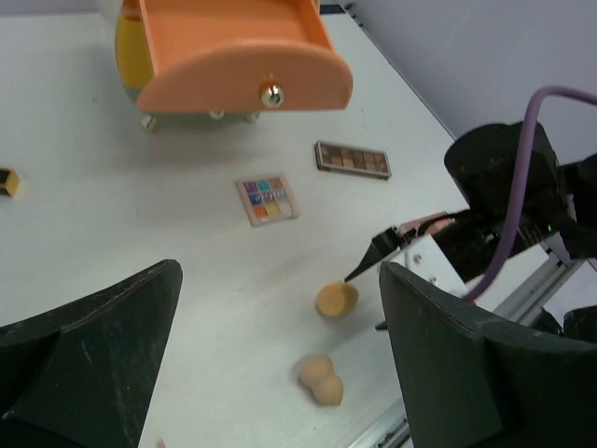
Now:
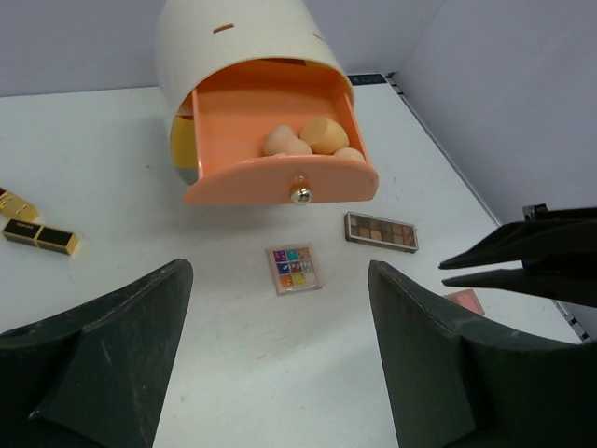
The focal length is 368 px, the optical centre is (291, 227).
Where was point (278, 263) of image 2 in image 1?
[250, 195]
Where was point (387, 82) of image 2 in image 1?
[346, 13]
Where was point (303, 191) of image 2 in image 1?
[274, 91]
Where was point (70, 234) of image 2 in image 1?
[8, 172]
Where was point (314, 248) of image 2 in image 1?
[286, 178]
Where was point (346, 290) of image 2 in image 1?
[323, 219]
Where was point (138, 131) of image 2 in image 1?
[77, 61]
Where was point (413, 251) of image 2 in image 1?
[386, 178]
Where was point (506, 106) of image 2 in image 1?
[468, 27]
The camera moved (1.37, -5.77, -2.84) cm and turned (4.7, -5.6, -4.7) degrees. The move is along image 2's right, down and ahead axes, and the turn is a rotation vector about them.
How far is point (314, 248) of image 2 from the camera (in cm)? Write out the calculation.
Match in image 1: (286, 178)
Lens distortion: small
With the camera's turn undone = (286, 178) rotated by (-4.7, 5.6, 4.7) degrees = (325, 210)
Shift in y = 210 - 248 = -38 px
Pixels from centre = 210 - 227 = -17 px
Depth = (focal length · move down - pixels from centre · move ahead) / shift = (368 · (-5.77) - (-17) · (-2.84)) / (-38) = (-2123.36 - 48.28) / (-38) = -2171.64 / (-38) = 57.1 cm
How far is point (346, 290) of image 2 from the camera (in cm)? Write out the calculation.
Match in image 1: (323, 219)
Lens distortion: small
With the camera's turn undone = (323, 219) rotated by (-4.7, 5.6, 4.7) degrees = (359, 253)
Shift in y = 253 - 290 = -37 px
Pixels from centre = 253 - 227 = 26 px
Depth = (focal length · move down - pixels from centre · move ahead) / shift = (368 · (-5.77) - 26 · (-2.84)) / (-37) = (-2123.36 - (-73.84)) / (-37) = -2049.52 / (-37) = 55.4 cm
